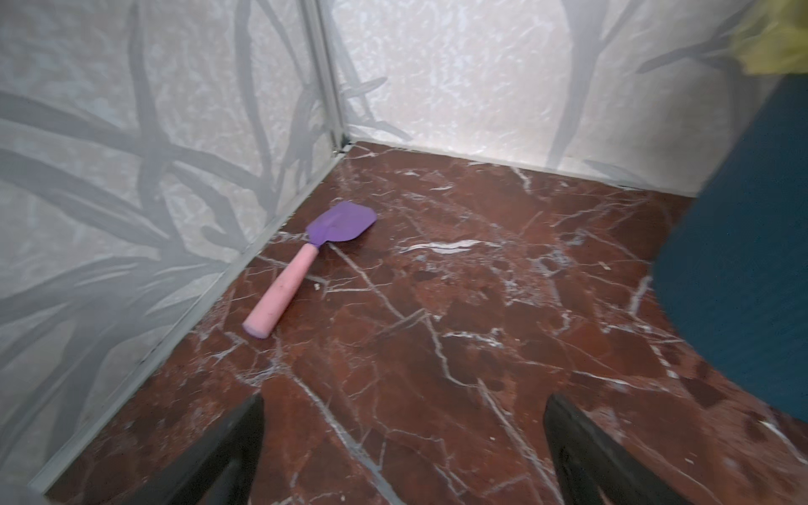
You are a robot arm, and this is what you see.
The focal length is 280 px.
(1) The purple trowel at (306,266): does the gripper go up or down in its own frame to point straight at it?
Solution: down
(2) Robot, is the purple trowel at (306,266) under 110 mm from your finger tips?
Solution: no
